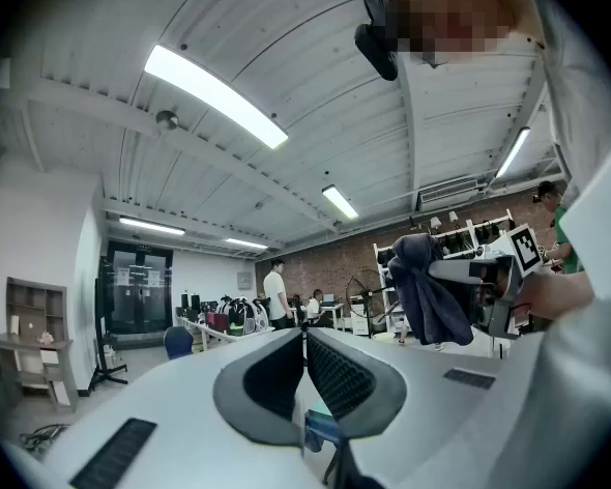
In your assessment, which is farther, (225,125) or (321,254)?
(321,254)

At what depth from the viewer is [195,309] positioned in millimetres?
2562

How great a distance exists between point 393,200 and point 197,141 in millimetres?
3782

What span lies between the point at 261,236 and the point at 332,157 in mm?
3346

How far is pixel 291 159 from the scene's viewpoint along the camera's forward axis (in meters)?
2.038

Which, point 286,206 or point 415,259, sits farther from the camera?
point 286,206

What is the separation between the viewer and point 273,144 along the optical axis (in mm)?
1297

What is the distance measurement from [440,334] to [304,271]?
16.215 ft

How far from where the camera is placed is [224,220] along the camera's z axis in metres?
3.379

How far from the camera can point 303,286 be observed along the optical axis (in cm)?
492.5

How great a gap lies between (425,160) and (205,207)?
4.104 metres

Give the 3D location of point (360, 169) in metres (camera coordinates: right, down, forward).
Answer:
(0.897, -1.229, 2.344)

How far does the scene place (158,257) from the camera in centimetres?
360.4

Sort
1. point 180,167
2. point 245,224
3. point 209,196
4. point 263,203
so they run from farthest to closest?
point 245,224 → point 263,203 → point 209,196 → point 180,167

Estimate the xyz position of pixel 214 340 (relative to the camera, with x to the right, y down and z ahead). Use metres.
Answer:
(-2.561, 2.686, 3.595)

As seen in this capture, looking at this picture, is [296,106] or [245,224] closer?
[296,106]

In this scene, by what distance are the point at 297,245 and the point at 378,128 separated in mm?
4218

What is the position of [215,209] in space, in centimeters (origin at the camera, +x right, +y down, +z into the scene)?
(-183.2, -72.6, 292.5)

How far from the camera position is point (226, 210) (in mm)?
3040

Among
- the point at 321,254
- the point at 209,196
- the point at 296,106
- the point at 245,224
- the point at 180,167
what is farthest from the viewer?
the point at 321,254

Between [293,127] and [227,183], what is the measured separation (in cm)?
138.8

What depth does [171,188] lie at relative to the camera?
2024 mm

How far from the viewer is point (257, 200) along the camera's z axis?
9.470ft
